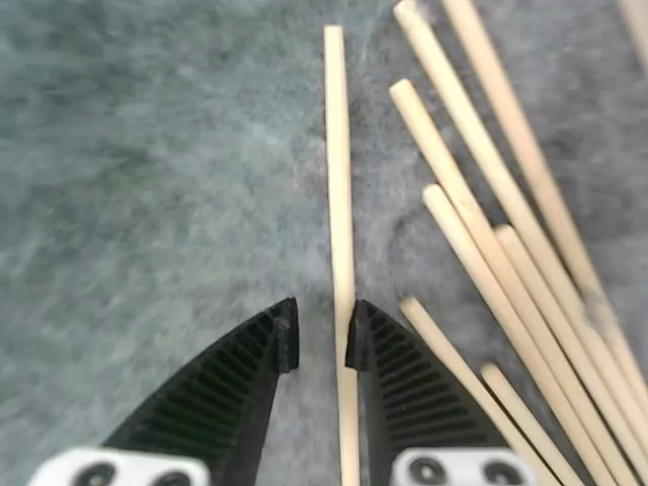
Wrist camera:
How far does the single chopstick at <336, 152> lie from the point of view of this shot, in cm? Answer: The depth is 12.6 cm.
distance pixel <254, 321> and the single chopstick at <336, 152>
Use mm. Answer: I get 50 mm.
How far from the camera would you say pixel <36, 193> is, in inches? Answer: 5.0 in from the camera.
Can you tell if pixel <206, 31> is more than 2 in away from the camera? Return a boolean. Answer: True
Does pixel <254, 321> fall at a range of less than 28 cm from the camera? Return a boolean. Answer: True
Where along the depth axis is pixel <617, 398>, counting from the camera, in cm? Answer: About 15.3 cm from the camera.
